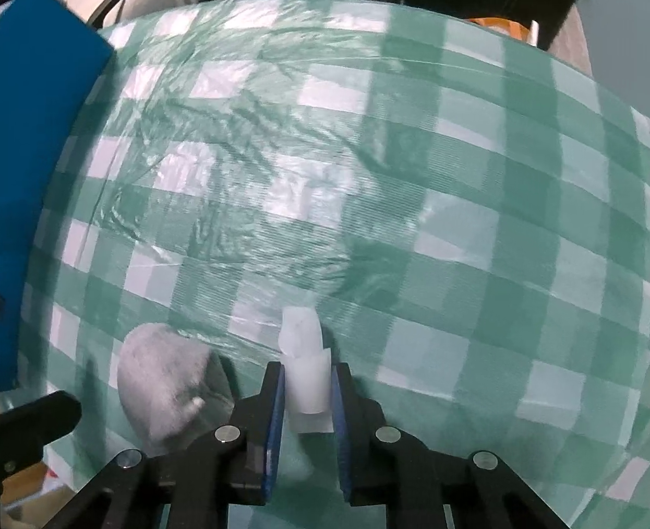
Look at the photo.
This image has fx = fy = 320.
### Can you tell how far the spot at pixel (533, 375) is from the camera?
0.118m, roughly.

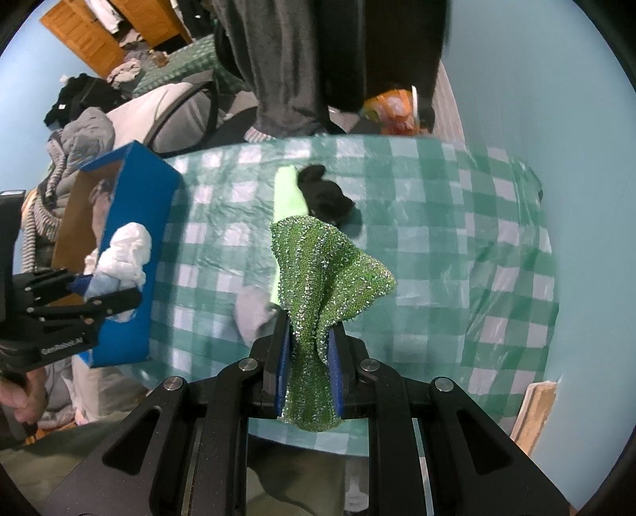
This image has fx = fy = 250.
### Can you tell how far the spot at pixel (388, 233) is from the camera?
0.257m, roughly.

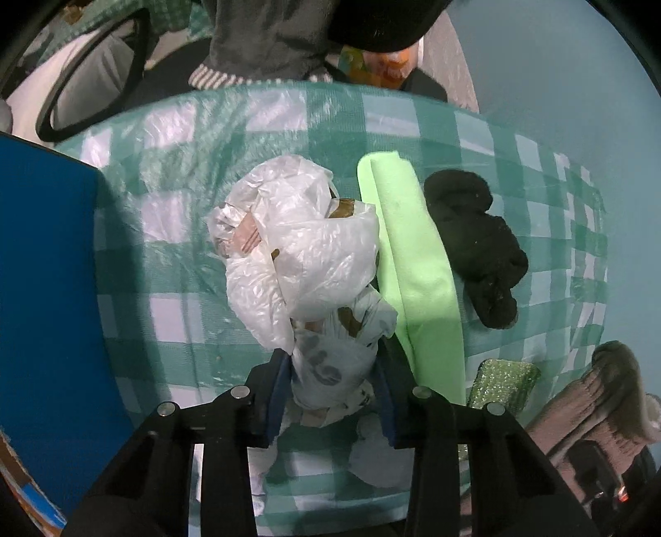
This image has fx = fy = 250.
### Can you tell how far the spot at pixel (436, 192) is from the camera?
0.122m, roughly.

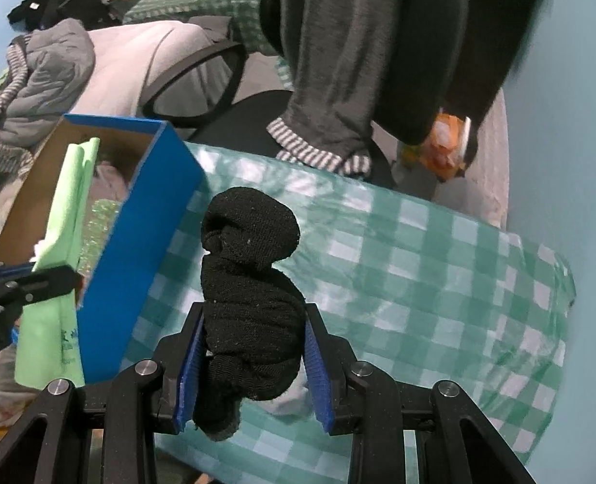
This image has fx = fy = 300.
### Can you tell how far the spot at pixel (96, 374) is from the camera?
0.260m, roughly.

